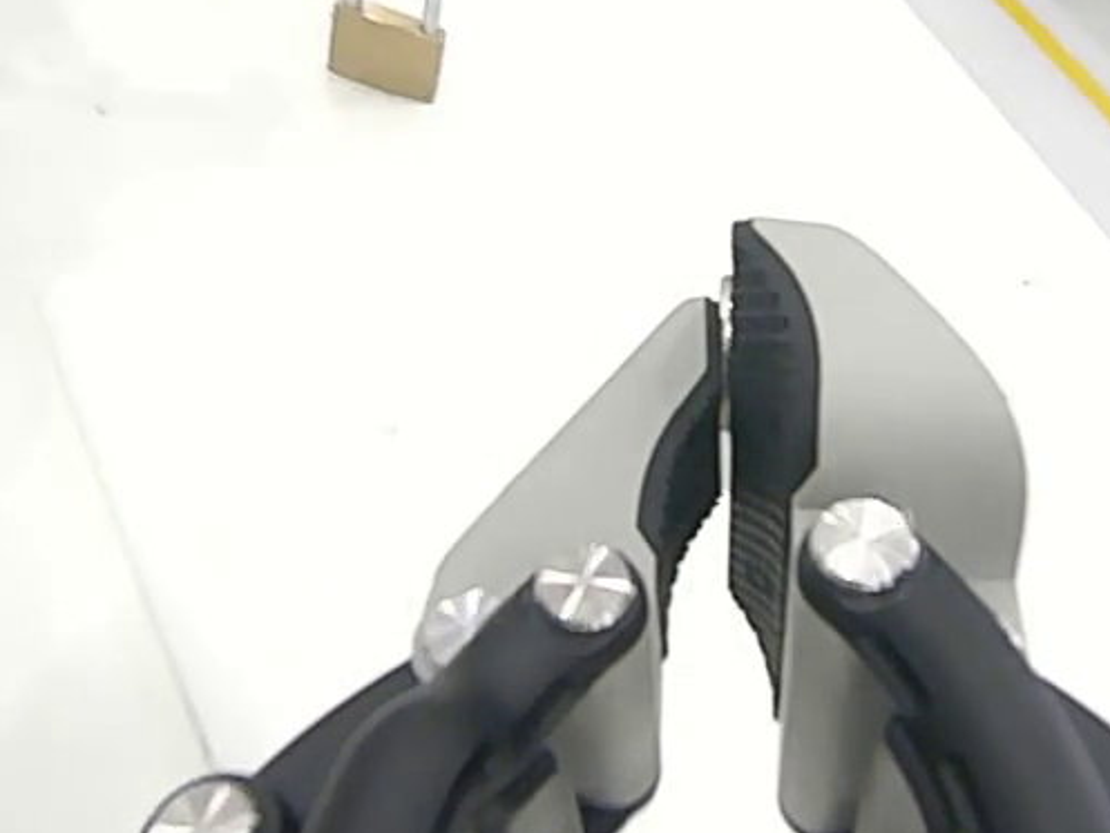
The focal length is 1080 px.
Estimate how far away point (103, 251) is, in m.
0.345
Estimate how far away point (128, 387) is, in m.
0.314
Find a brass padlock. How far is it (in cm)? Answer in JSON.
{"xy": [385, 48], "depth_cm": 43.2}
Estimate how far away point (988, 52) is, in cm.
225.5
